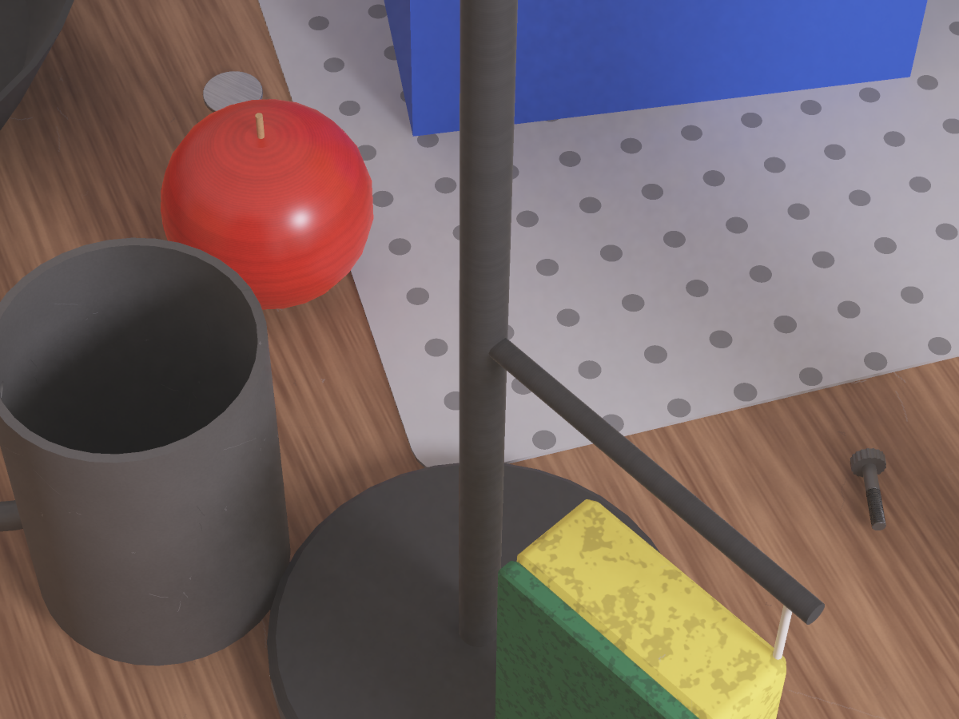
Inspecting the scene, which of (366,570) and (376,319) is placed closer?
(366,570)

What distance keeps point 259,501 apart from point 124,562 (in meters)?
0.045

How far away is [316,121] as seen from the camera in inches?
30.50

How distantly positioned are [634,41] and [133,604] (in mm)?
299

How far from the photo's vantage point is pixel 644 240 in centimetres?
82.7

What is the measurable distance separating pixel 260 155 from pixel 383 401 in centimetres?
9.7

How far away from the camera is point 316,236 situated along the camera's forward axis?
2.496ft

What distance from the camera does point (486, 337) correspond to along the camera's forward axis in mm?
580

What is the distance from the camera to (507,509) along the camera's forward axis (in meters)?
0.737

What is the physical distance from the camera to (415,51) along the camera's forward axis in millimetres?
824

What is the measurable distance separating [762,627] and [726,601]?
15 millimetres

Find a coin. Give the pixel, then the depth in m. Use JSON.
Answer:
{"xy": [231, 89], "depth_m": 0.873}

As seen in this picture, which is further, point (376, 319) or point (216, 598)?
point (376, 319)

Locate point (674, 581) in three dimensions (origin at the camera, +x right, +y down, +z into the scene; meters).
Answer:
(0.051, 0.058, 0.576)

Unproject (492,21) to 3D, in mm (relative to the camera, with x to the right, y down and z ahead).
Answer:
(3, -75, 492)

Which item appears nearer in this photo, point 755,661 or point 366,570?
point 755,661

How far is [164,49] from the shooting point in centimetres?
89.0

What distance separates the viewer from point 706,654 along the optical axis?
22.14 inches
